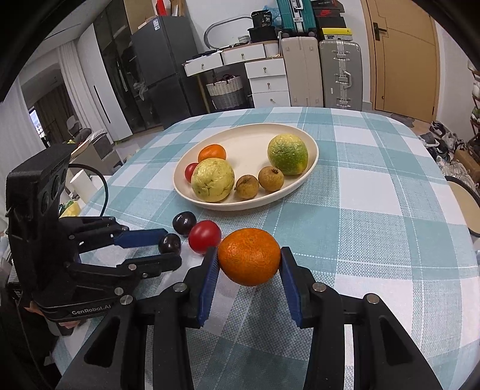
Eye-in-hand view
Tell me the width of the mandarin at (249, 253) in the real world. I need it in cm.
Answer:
3.7
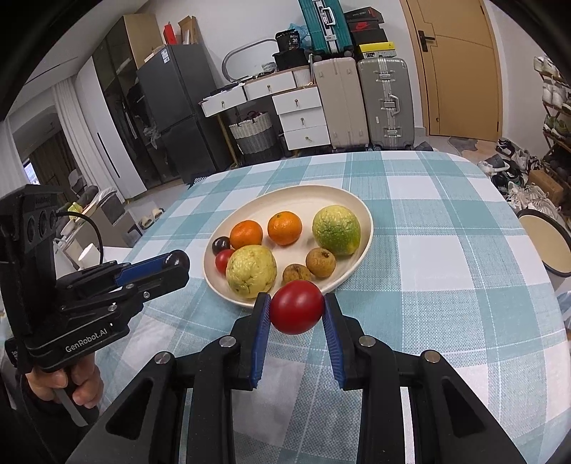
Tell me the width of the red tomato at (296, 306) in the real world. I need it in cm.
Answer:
3.2
